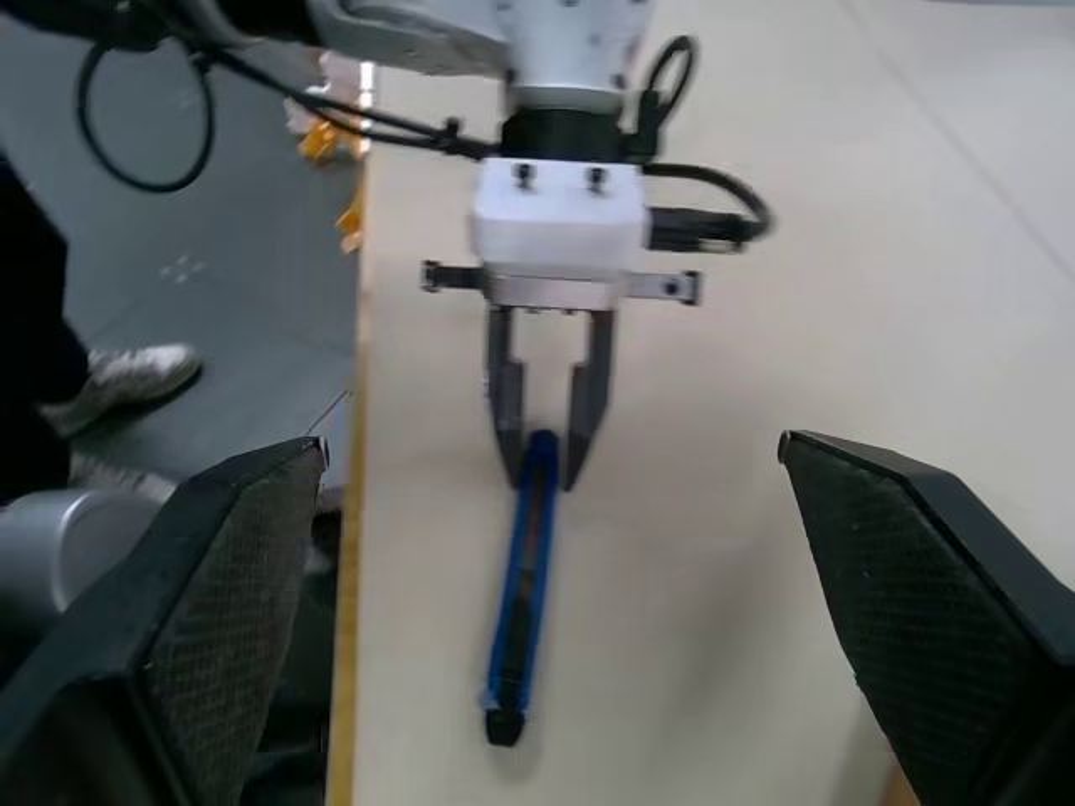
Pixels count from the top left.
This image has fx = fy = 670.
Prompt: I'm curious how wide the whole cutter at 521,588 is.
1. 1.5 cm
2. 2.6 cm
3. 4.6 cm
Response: 1.

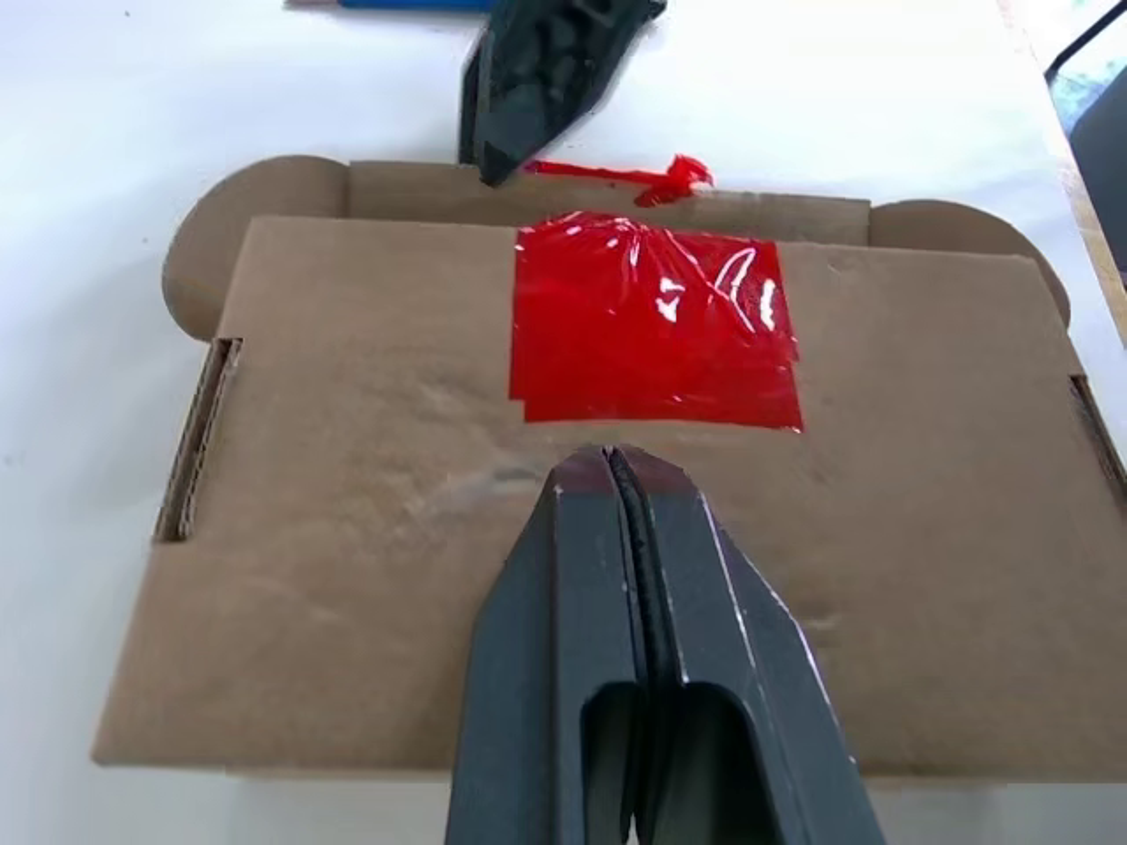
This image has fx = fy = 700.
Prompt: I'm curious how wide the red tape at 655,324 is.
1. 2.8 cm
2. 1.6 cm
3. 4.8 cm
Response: 3.

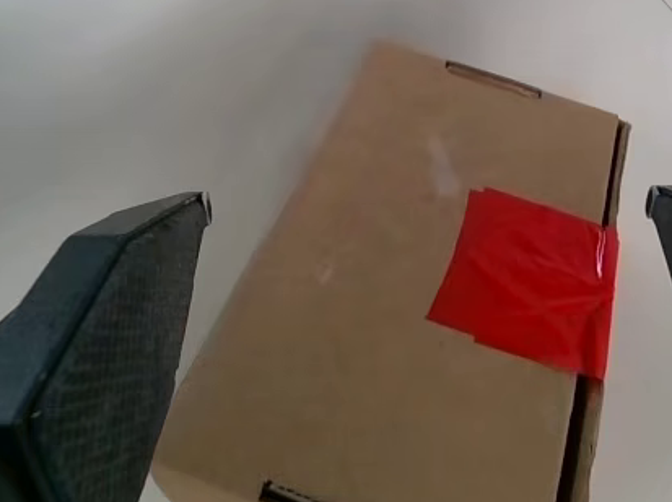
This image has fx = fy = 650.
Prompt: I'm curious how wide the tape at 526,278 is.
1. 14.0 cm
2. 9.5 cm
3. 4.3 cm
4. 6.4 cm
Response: 3.

